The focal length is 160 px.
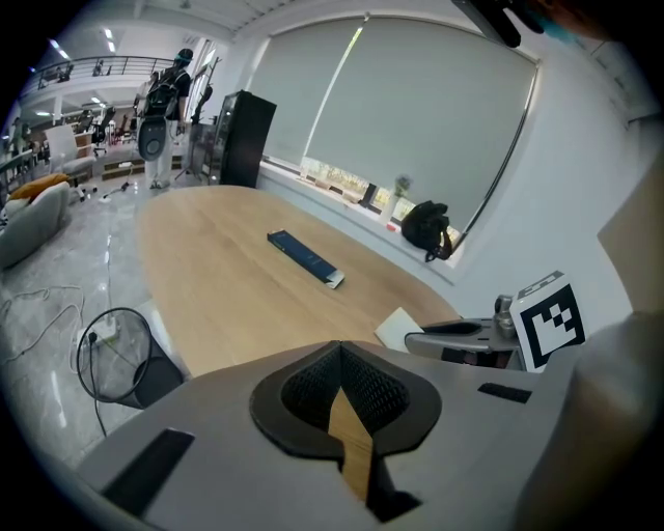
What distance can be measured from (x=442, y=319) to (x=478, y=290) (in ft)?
3.377

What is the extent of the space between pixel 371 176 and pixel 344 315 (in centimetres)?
135.0

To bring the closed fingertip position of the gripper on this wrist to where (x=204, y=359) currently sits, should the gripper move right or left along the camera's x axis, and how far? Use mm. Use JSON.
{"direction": "left", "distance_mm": 139}

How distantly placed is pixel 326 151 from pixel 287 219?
132.8 centimetres

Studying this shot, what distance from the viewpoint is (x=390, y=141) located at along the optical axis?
106.2cm

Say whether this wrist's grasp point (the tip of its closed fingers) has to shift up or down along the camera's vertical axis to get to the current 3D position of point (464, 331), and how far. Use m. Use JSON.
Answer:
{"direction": "down", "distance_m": 0.030}

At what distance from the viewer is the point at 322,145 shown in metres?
1.350

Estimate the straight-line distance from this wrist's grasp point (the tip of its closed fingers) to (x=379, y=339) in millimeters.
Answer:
139

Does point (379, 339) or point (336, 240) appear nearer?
point (379, 339)

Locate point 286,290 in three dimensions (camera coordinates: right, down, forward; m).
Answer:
(-0.075, 0.042, 0.235)

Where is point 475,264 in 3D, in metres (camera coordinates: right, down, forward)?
(1.007, 0.010, 0.910)

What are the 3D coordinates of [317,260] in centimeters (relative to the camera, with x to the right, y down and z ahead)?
(-3.4, -0.5, 30.0)

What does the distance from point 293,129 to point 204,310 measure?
2.042m

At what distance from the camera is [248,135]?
1.048 metres

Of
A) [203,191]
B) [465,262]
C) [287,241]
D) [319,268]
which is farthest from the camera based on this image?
[465,262]

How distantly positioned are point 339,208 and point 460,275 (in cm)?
107.7

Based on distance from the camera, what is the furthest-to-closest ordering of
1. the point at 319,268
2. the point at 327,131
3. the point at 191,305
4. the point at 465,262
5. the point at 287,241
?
1. the point at 327,131
2. the point at 465,262
3. the point at 287,241
4. the point at 319,268
5. the point at 191,305

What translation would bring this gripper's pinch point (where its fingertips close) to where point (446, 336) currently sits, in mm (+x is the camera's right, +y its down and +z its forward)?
(109, 23, 26)

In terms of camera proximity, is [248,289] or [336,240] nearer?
[248,289]

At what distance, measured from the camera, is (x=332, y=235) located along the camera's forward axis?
463 millimetres

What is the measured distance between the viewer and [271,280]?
0.789 ft

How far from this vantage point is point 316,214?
1.415 m

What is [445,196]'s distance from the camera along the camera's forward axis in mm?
1024

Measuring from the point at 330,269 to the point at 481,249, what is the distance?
1.182m

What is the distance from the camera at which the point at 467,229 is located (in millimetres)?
1022

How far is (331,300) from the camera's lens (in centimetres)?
25.5

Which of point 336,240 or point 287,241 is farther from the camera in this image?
point 336,240
